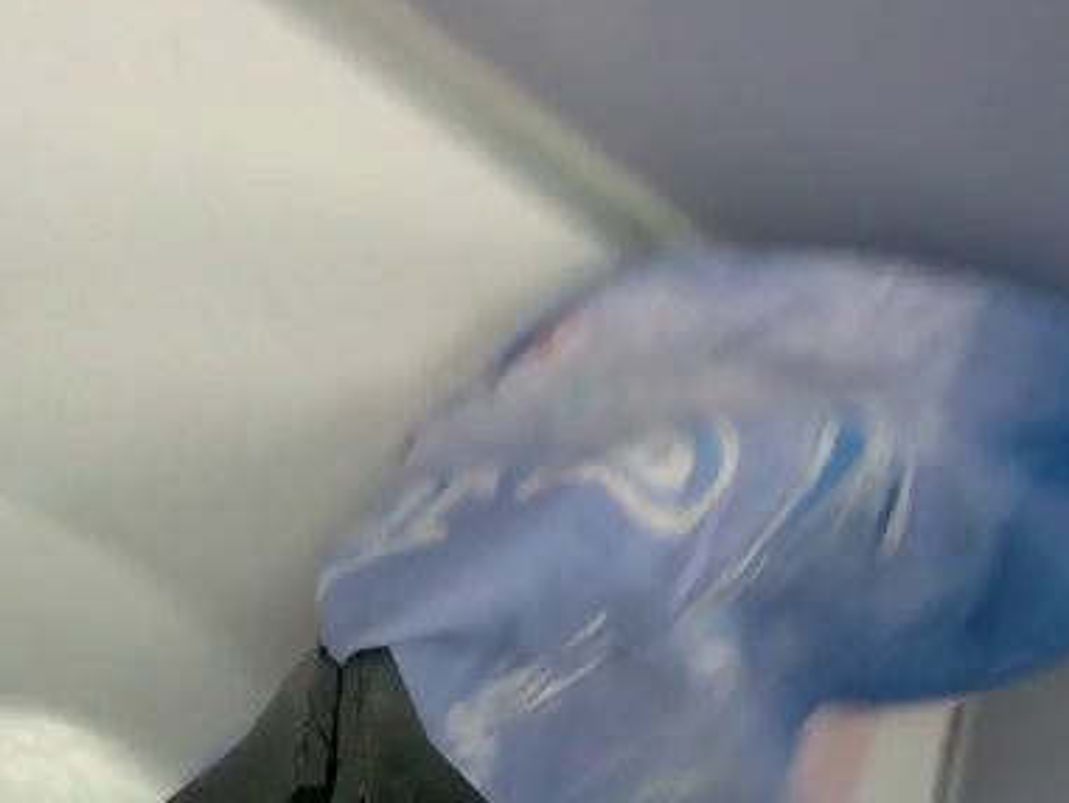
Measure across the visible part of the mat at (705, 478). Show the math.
Physical size ~ 19.3 cm
Endpoints: (572, 306), (880, 703)
Apparent size = sqrt((880 - 572)**2 + (703 - 306)**2) = 502 px
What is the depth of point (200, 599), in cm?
33.4
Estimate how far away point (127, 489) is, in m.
0.33
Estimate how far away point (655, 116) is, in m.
0.41
